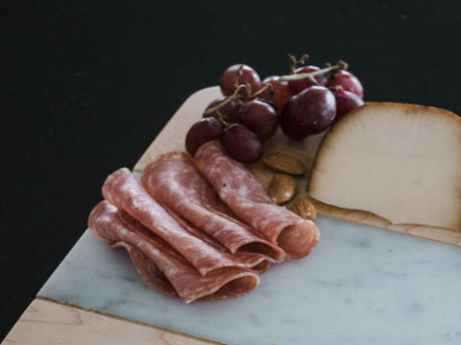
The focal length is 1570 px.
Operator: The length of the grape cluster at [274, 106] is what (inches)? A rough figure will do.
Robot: Roughly 4 in.
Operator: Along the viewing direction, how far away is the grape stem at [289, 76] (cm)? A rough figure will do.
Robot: Roughly 84 cm from the viewpoint.
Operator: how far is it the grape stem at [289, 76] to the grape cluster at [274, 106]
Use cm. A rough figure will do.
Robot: That's roughly 2 cm.
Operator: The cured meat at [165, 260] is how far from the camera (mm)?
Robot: Estimated at 779 mm.
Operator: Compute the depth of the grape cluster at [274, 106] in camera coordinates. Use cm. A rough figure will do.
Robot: It's about 86 cm away.
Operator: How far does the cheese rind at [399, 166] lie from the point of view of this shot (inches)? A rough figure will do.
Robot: I'd say 32 in.
